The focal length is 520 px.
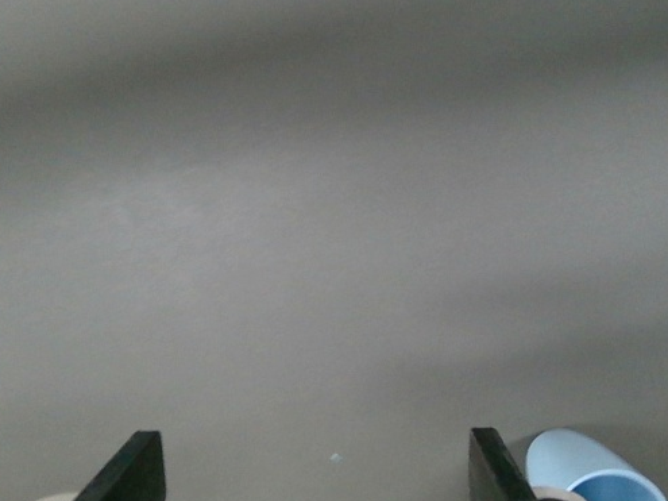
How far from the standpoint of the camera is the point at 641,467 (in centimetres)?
42.7

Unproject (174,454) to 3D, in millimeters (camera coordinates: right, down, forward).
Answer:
(-141, 181, 461)

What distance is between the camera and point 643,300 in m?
0.423

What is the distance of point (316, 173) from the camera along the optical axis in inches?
17.43

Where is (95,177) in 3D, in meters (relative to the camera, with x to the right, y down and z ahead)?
(-0.206, -0.063, 0.459)

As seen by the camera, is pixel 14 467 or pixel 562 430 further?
pixel 14 467

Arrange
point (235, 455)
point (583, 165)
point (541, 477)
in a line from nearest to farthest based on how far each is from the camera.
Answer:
point (541, 477) → point (583, 165) → point (235, 455)

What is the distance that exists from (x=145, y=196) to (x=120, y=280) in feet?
0.249

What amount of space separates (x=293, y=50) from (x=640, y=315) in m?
0.364

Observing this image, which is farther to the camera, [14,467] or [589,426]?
[14,467]

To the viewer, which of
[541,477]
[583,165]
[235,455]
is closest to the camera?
[541,477]

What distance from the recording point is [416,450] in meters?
0.443

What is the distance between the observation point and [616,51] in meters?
0.419

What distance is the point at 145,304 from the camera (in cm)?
45.9

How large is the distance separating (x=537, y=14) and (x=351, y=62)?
15.6 centimetres

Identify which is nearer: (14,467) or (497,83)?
(497,83)

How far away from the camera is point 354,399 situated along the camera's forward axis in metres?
0.446

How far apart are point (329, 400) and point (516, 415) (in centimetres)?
15.9

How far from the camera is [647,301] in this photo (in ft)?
1.386

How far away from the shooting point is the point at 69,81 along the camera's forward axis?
45.9 centimetres

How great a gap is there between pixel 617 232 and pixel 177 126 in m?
0.379

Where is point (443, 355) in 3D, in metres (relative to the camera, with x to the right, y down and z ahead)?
(0.093, 0.089, 0.438)

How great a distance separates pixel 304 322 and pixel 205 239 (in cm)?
11.0
